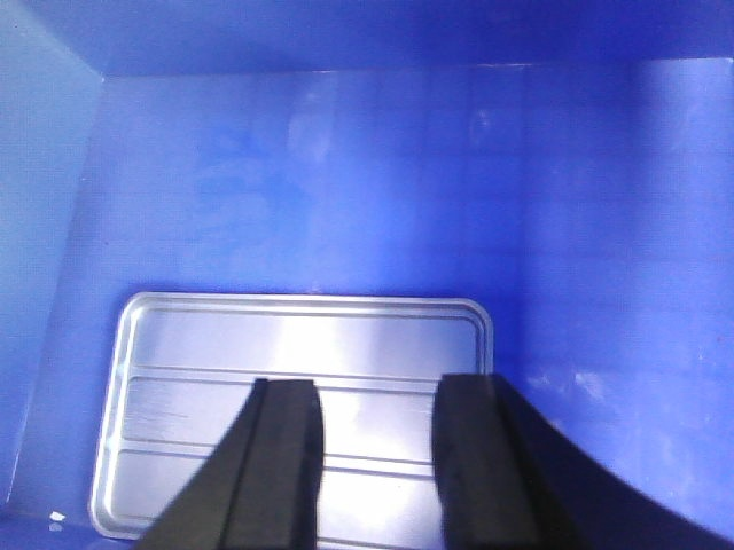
> Is it point column 124, row 501 or point column 203, row 158 that's farther from the camera?
point column 203, row 158
> How far back from the lens is point column 611, row 327, in centimetres? Roughly is fine.
around 30 centimetres
> Please estimate how far point column 63, row 243 lies from point column 452, row 257. I need it in centimetres. Roughly is fine.
around 26 centimetres
> When you look at this photo, can you tell me which of the two, point column 452, row 257 or point column 85, row 276, is positioned farther away from the camera that took it?
point column 85, row 276
> Estimate depth: point column 334, row 42. I need it in centimetres. Roughly is fine.
around 34 centimetres
> From where this photo was taken, how far away is point column 63, row 243, in centimetres? Roughly is fine.
around 38 centimetres
